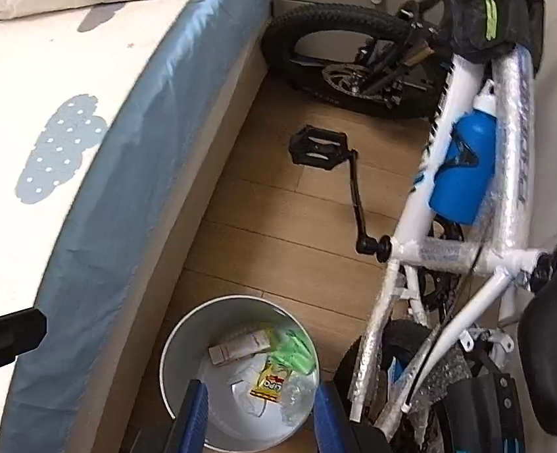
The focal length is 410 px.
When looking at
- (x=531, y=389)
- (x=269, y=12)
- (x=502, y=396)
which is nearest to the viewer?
(x=531, y=389)

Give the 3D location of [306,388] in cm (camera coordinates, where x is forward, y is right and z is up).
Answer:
(74.2, 5.7, -31.1)

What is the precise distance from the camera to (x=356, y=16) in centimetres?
63.7

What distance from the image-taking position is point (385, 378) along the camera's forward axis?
56.8 cm

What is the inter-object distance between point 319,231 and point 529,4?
2.116 feet

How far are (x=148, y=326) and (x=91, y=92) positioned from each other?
39.6 cm

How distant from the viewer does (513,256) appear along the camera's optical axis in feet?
1.207

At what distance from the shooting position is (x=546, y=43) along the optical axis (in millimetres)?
588

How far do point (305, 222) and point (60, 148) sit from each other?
59.0 cm

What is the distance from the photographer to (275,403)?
73.7cm

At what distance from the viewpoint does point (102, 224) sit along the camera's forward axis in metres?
0.452

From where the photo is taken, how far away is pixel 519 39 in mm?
385

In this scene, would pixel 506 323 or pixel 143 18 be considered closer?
pixel 506 323

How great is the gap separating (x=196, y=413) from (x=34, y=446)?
1.363 feet

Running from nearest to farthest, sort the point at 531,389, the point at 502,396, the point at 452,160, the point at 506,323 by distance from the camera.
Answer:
the point at 531,389 → the point at 502,396 → the point at 506,323 → the point at 452,160

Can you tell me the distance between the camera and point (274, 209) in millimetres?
938

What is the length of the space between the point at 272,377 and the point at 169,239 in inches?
13.24

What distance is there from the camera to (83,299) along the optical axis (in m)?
0.435

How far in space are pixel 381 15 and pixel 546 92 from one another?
32.2 cm

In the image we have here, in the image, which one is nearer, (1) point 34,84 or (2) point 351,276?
(1) point 34,84

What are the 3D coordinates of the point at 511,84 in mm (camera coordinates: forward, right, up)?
(396, 269, 175)

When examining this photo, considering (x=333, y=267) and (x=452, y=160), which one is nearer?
(x=452, y=160)

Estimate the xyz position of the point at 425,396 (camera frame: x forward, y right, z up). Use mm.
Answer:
(415, 172, -190)
